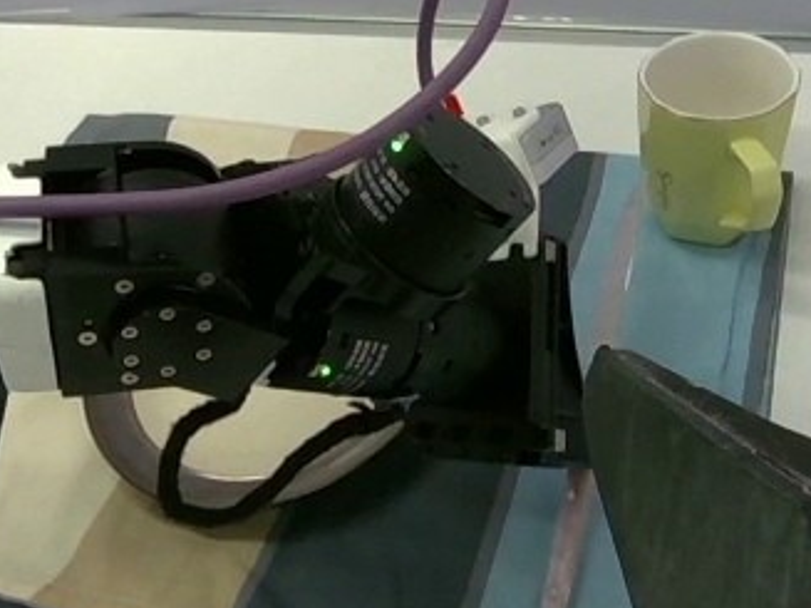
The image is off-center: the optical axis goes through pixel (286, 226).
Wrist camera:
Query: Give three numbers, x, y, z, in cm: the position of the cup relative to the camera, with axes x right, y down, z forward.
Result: (25.0, -7.8, 56.4)
